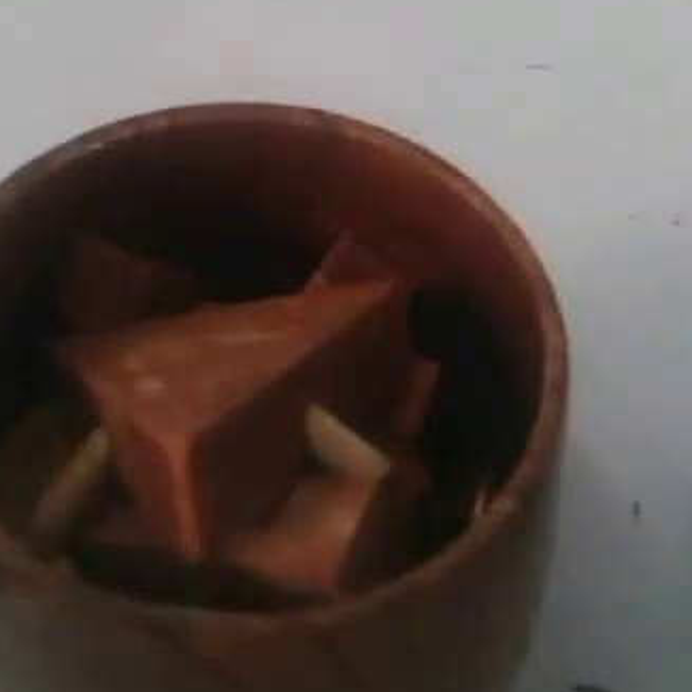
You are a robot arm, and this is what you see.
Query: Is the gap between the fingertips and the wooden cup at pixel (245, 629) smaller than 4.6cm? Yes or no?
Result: yes
